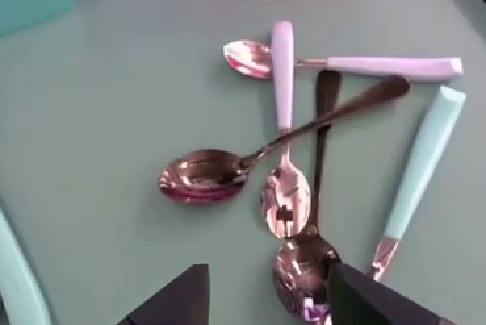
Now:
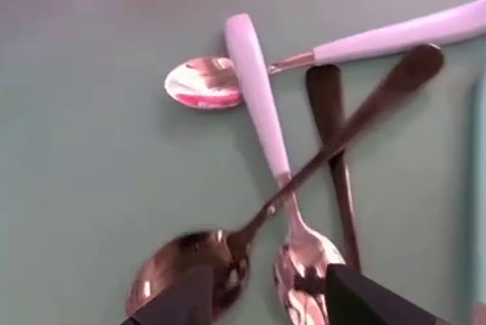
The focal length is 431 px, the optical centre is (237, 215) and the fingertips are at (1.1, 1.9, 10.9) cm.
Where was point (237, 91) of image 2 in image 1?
[269, 69]
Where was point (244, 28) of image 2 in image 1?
[286, 31]
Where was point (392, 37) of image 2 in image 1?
[381, 65]
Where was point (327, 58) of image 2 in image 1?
[335, 66]
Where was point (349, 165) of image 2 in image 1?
[330, 135]
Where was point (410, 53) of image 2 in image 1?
[390, 79]
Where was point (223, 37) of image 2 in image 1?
[270, 33]
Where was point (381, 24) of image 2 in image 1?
[377, 54]
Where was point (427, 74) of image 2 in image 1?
[396, 95]
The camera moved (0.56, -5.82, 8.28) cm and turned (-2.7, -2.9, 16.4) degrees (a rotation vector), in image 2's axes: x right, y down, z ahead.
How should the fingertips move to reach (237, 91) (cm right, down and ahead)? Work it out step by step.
Match in image 1: (269, 69)
Lens distortion: small
Without the rotation = (269, 69) rotated by (2.7, 2.9, -16.4) degrees = (245, 40)
Shift in y = 40 − 91 = -51 px
Pixels from centre = 40 − 215 = -175 px
Depth = (focal length × move down − pixels from centre × move ahead) ÷ shift = (431 × (-5.82) − (-175) × 8.28) ÷ (-51) = (-2508.42 − (-1449)) ÷ (-51) = -1059.42 ÷ (-51) = 20.8 cm
Right of the camera = (x − centre x) × depth ÷ focal length = (237 − 237) × 20.8 ÷ 431 = 0.0 cm
Down from the camera = (y − centre y) × depth ÷ focal length = (91 − 215) × 20.8 ÷ 431 = -6.0 cm
Offset = (right, down, depth) − fingertips = (0.0, -6.0, 20.8) − (1.1, 1.9, 10.9) = (-1.1, -7.9, 9.9) cm
Between the fingers? no
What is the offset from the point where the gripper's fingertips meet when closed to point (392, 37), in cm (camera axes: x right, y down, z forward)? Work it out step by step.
Match in image 1: (381, 65)
Lens distortion: small
Without the rotation = (381, 65) rotated by (2.7, 2.9, -16.4) degrees = (355, 0)
Shift in x = 355 − 392 = -37 px
Pixels from centre = 355 − 237 = 118 px
Depth = (focal length × move right − pixels from centre × move ahead) ÷ shift = (431 × 0.56 − 118 × 8.28) ÷ (-37) = (241.36 − 977.04) ÷ (-37) = -735.68 ÷ (-37) = 19.9 cm
Right of the camera = (x − centre x) × depth ÷ focal length = (392 − 237) × 19.9 ÷ 431 = 7.2 cm
Down from the camera = (y − centre y) × depth ÷ focal length = (37 − 215) × 19.9 ÷ 431 = -8.2 cm
Offset = (right, down, depth) − fingertips = (7.2, -8.2, 19.9) − (1.1, 1.9, 10.9) = (6.1, -10.1, 9.0) cm
Between the fingers? no
